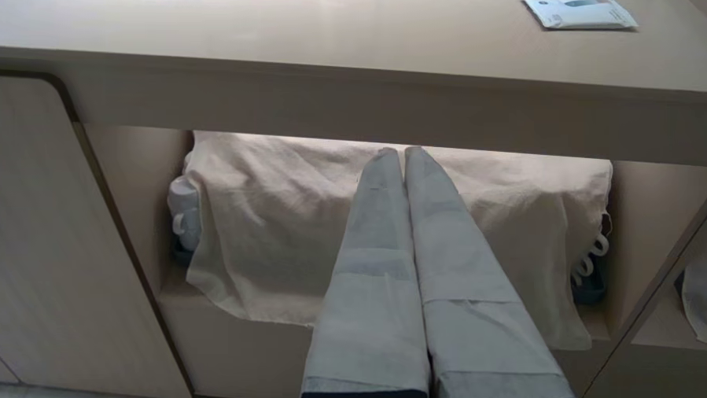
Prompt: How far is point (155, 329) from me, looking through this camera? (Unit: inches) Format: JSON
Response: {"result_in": 38.4}

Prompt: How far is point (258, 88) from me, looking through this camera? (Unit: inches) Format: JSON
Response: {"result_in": 23.3}

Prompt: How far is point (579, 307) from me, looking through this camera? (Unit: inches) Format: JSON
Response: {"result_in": 36.5}

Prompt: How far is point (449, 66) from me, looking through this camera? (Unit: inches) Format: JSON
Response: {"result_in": 22.3}

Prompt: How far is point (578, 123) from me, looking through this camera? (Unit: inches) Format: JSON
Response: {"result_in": 23.0}

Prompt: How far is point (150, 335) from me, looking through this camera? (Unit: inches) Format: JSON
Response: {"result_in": 39.1}

